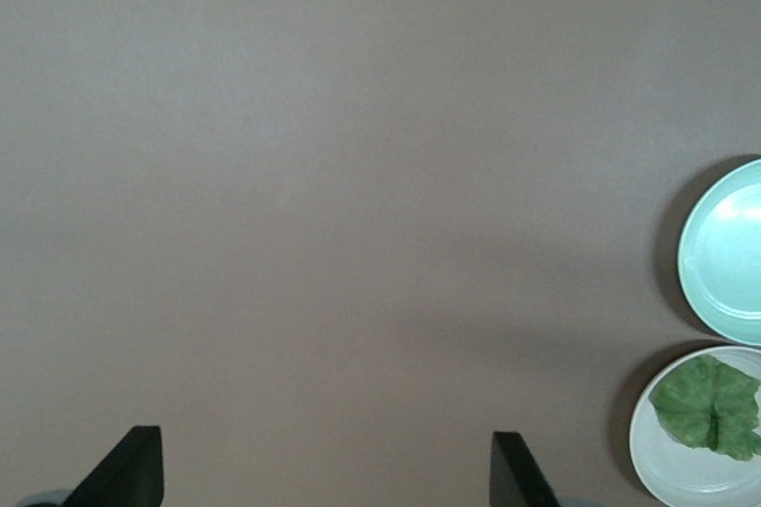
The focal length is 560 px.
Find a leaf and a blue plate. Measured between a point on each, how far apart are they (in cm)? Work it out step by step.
Leaf: at (706, 406), depth ≈ 60.1 cm
Blue plate: at (751, 234), depth ≈ 57.7 cm
Difference in the image plane ≈ 18.8 cm
Depth difference = 60.1 − 57.7 = 2.4 cm
Total distance = √(difference in the image plane² + depth difference²) = √(18.8² + 2.4²) = 19.0 cm
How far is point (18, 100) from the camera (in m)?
0.580
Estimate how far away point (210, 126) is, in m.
0.581
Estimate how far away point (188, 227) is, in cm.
59.8
